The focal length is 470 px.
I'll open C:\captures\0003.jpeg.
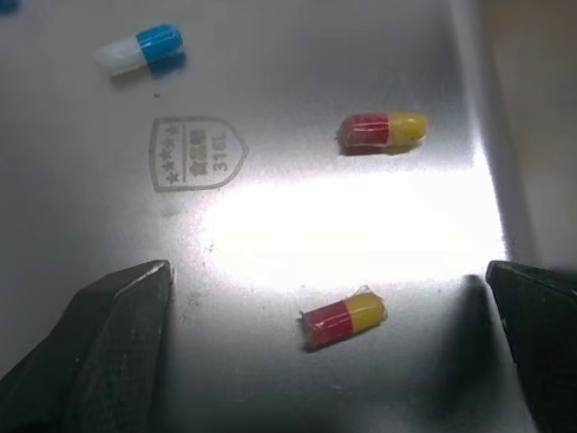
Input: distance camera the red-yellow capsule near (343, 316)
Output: about 0.097 m
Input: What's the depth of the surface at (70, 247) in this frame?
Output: about 0.109 m
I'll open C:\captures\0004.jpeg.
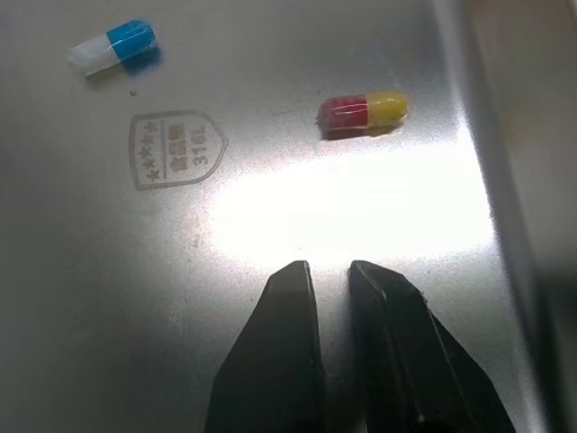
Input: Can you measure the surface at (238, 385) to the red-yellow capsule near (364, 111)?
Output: about 0.068 m
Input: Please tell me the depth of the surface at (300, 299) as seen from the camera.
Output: about 0.080 m
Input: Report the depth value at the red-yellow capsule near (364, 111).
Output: about 0.107 m
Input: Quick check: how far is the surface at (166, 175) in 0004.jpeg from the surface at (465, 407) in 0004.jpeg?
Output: about 0.080 m
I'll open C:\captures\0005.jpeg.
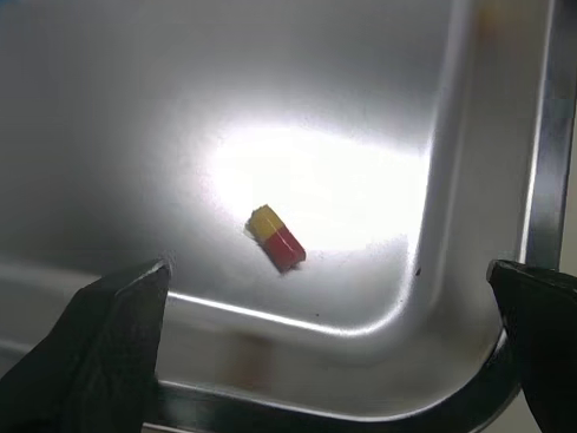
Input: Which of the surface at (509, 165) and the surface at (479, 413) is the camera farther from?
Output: the surface at (509, 165)
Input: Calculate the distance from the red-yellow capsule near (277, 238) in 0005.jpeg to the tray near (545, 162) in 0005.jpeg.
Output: about 0.070 m
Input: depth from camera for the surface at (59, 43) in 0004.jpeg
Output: about 0.121 m
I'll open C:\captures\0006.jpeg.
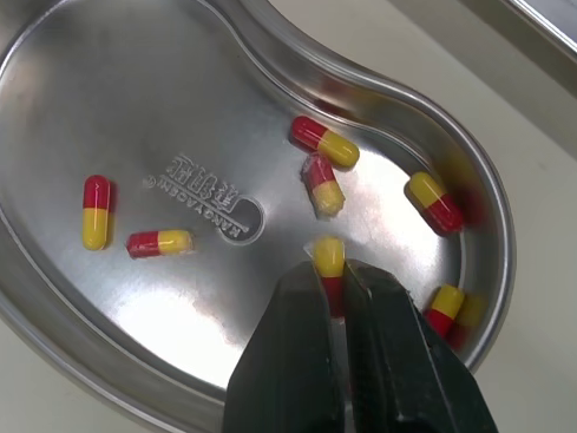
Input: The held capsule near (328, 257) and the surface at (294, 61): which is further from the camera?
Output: the surface at (294, 61)
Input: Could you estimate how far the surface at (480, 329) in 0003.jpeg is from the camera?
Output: about 0.101 m
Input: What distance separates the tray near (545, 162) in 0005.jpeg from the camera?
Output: about 0.114 m
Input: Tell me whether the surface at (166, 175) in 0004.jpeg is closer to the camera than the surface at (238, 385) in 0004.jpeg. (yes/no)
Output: no
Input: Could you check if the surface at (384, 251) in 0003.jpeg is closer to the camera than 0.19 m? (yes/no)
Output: yes
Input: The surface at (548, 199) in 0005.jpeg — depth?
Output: about 0.112 m
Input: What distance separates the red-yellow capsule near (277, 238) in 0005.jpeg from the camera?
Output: about 0.125 m
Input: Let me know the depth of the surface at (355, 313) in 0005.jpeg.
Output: about 0.126 m
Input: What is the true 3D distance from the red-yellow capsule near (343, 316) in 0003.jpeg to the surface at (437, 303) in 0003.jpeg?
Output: about 0.023 m
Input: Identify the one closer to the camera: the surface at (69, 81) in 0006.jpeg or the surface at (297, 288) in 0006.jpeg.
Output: the surface at (297, 288) in 0006.jpeg
